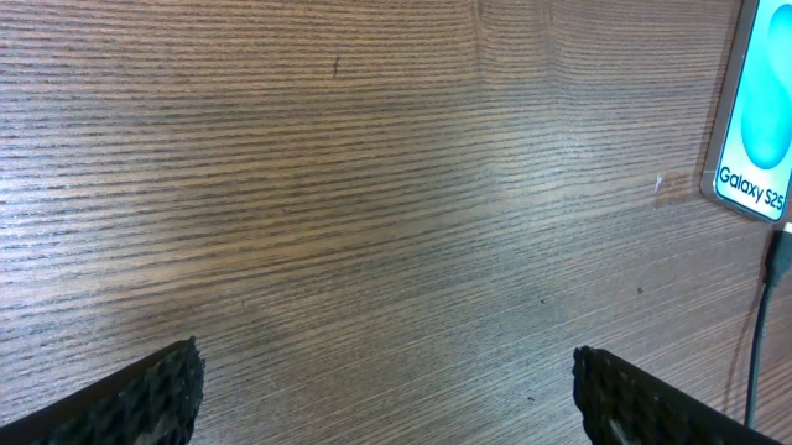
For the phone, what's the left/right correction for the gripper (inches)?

7.7 in right

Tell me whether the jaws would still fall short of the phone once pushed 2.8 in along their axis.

Yep

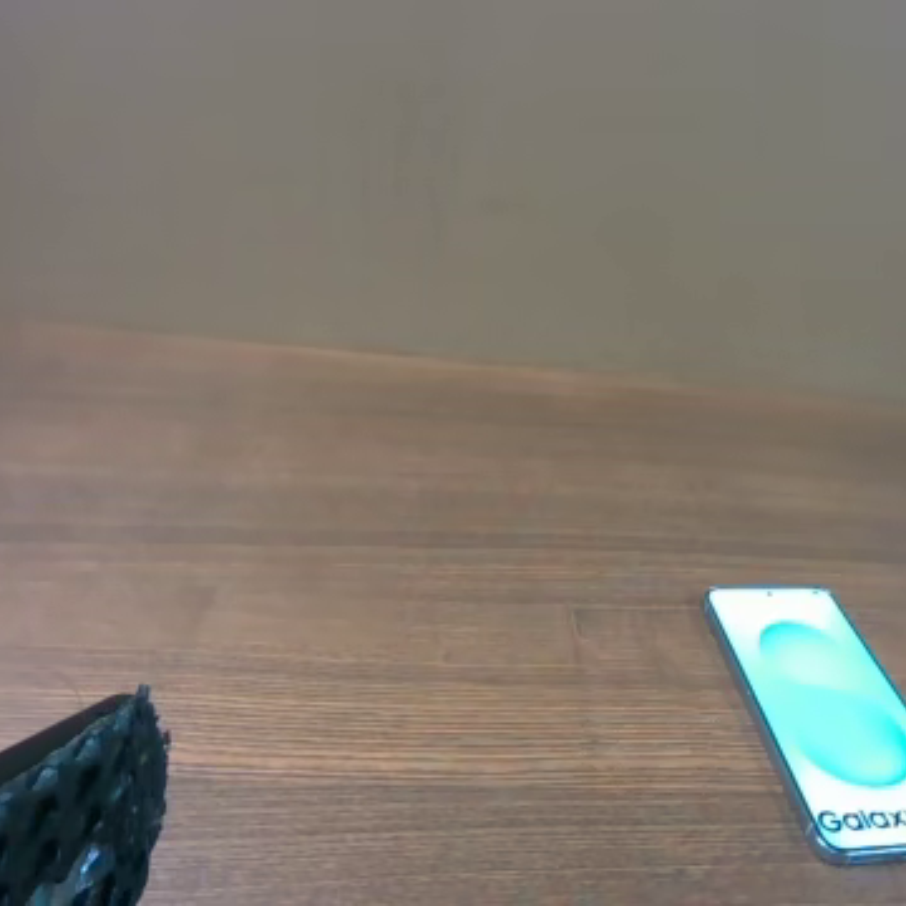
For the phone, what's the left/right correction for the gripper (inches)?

4.5 in right

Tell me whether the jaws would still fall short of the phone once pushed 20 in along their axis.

Nope

